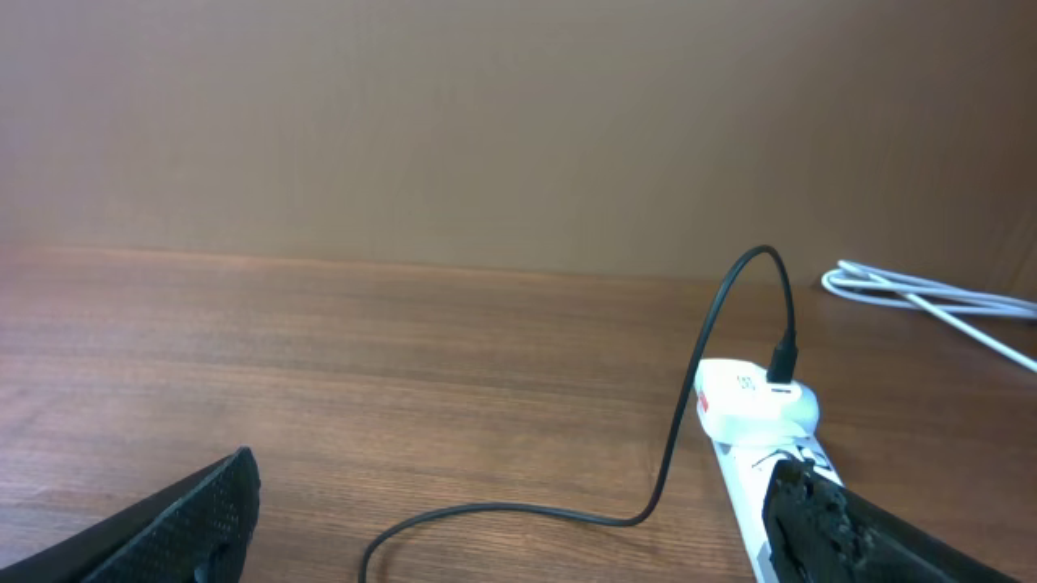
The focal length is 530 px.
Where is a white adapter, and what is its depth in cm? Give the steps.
Location: (757, 413)
Edge pixels: (723, 476), (816, 443)
Size in pixels = sqrt((816 - 723)^2 + (476 - 443)^2) = 99 px
True size ≈ 6.4 cm
Distance from the camera = focal length * true size / size in pixels = 530 * 6.4 / 99 = 34.3 cm
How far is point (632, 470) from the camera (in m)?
0.350
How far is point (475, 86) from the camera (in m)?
0.558
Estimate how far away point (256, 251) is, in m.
0.665
